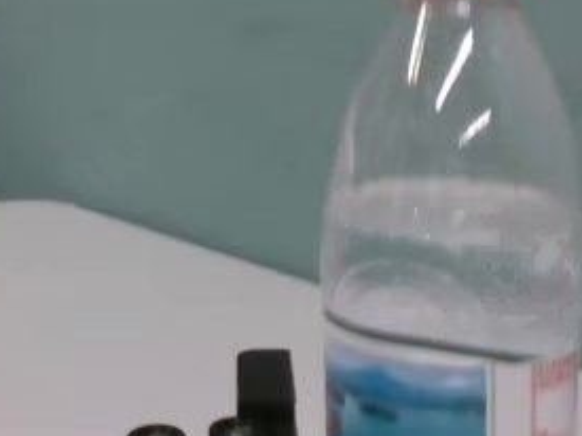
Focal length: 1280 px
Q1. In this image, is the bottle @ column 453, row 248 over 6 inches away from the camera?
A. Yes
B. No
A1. A. Yes

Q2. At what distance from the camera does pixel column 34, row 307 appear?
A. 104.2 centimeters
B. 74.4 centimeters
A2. B. 74.4 centimeters

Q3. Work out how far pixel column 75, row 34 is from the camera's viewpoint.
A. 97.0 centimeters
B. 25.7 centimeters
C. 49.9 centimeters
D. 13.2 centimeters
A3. A. 97.0 centimeters

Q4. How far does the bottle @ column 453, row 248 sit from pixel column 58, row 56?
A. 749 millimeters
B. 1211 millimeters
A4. A. 749 millimeters

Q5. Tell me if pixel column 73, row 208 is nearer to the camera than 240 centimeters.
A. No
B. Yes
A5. B. Yes

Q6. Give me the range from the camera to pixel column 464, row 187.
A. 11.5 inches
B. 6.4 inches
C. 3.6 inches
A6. A. 11.5 inches

